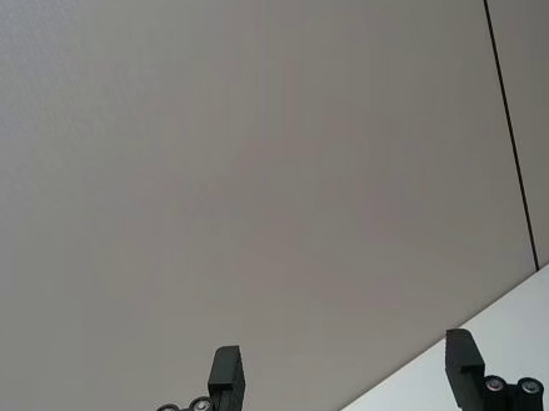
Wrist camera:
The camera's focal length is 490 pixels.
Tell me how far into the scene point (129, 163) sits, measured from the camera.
Relative to the camera, point (129, 163) sits at a depth of 31.4 centimeters.
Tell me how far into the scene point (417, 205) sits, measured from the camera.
Relative to the camera, point (417, 205) sits at a depth of 41.3 centimeters.
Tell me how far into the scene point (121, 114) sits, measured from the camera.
Relative to the camera, point (121, 114) sits at a depth of 30.7 centimeters.
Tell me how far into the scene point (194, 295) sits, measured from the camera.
Relative to the camera, point (194, 295) sits at a depth of 34.4 centimeters.
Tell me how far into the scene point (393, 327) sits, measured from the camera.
Relative to the camera, point (393, 327) sits at a depth of 42.2 centimeters.
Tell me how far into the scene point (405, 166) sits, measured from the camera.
Relative to the camera, point (405, 166) sits at a depth of 40.2 centimeters.
